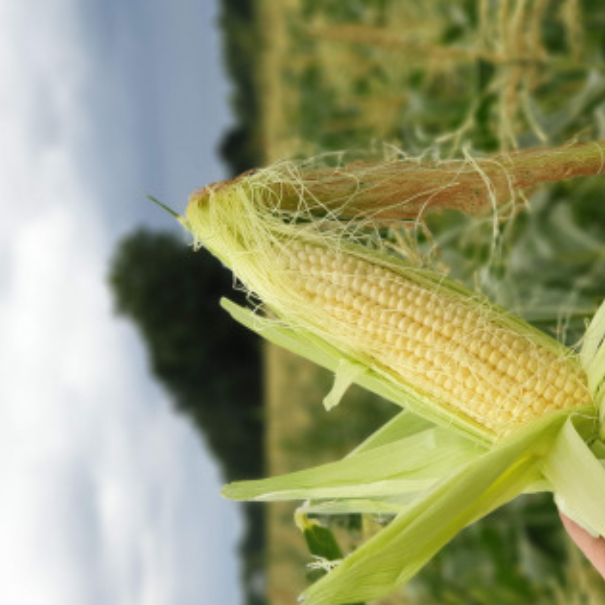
Query: How far should the jaws open to grab the corn cob near (398, 317) (centimeters)? Leave out the unit.
Result: 4.6
Query: i need the depth for the corn cob near (398, 317)
I need it in centimeters. Leave out the unit.
Result: 54.5
Query: How far is the green husk leaf near (435, 517) from me, looking through this camera (centimeters)? Leave out the unit.
Result: 49.8
Query: The length of the corn cob near (398, 317) is what (centimeters)? Leave out the unit.
Result: 20.2
